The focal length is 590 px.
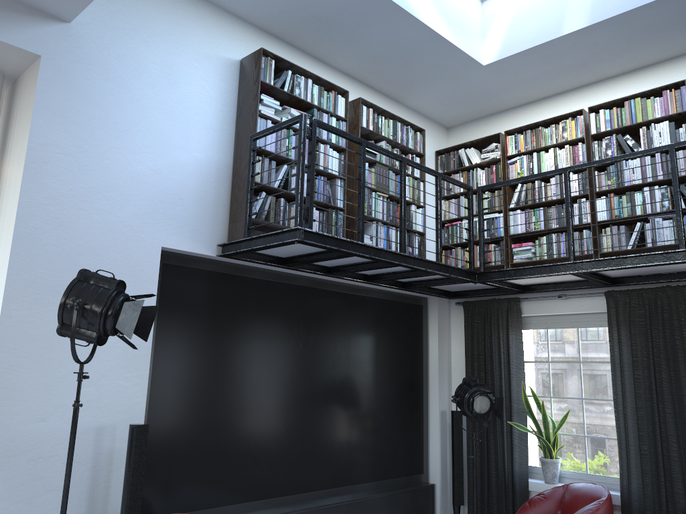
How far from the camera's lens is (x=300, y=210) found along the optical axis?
4.03 metres

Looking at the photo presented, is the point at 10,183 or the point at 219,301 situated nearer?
the point at 10,183

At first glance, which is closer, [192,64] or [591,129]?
[192,64]

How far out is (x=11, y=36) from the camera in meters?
3.73

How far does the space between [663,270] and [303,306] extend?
313 centimetres

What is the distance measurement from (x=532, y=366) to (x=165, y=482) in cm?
377

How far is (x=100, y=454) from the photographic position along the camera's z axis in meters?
3.76

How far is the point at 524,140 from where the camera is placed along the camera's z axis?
6197 mm

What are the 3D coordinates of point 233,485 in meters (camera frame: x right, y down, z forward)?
(-0.84, 1.94, 4.55)

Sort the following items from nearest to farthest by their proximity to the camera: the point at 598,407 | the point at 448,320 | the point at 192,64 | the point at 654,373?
1. the point at 192,64
2. the point at 654,373
3. the point at 598,407
4. the point at 448,320

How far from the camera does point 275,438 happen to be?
489cm

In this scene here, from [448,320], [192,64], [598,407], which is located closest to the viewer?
[192,64]

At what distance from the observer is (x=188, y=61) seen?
467 centimetres

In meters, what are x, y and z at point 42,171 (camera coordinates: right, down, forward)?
(-1.90, -0.39, 3.75)

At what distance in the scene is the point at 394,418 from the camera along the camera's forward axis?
236 inches

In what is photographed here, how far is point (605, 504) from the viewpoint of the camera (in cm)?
471

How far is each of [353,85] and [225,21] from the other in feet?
5.14

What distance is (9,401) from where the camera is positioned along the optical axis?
3.43 metres

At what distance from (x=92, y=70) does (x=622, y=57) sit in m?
4.63

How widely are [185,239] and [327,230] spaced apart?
1.27 m

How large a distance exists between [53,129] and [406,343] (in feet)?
13.1

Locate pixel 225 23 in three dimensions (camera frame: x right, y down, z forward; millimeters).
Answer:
(-989, -1769, 4991)

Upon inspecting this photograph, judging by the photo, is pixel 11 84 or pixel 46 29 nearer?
pixel 46 29
